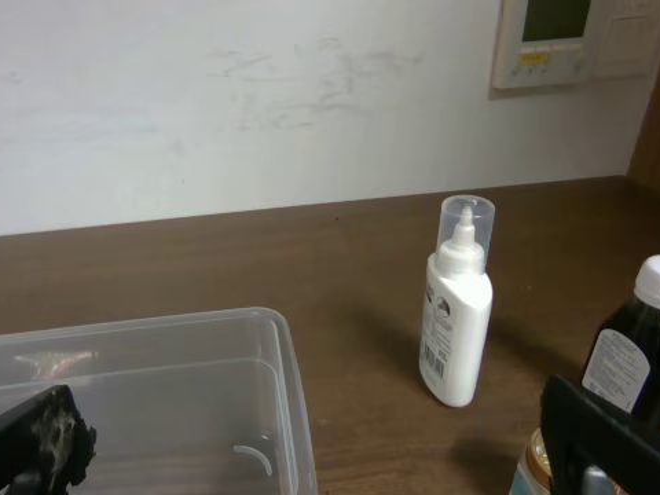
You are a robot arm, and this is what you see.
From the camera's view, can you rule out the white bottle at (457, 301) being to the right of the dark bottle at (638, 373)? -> Yes.
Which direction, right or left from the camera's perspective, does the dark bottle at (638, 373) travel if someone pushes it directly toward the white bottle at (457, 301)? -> Left.
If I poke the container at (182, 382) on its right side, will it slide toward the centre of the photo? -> No.
